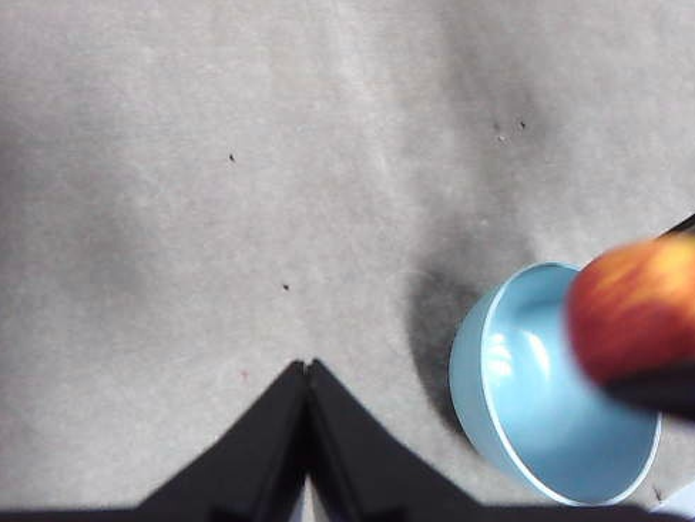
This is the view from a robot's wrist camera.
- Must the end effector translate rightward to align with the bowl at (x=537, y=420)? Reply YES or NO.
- YES
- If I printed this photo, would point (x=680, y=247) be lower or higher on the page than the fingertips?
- In the photo, point (x=680, y=247) appears higher than the fingertips.
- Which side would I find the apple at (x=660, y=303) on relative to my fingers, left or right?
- Hmm, right.
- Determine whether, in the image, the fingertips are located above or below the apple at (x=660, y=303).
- In the image, the fingertips are below the apple at (x=660, y=303).
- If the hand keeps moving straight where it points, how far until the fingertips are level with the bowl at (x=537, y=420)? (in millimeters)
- Estimated 212 millimeters.
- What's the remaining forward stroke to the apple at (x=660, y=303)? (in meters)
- 0.089 meters ahead.
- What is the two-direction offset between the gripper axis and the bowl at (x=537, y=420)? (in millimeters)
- It's 133 millimeters right and 152 millimeters down.
